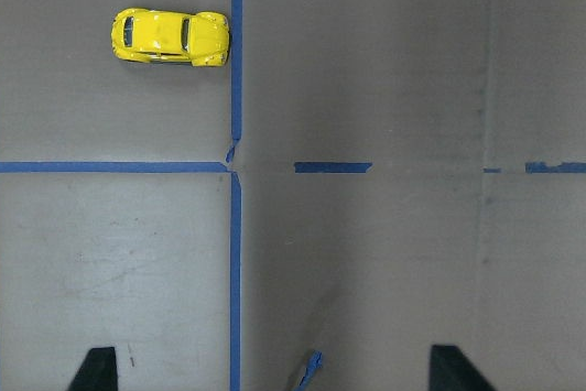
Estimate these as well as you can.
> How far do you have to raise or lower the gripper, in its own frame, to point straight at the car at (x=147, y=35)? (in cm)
Up: 14.1 centimetres.
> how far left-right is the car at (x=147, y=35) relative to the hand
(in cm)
Left: 9.0 centimetres.
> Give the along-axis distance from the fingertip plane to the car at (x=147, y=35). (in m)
Approximately 0.297 metres.
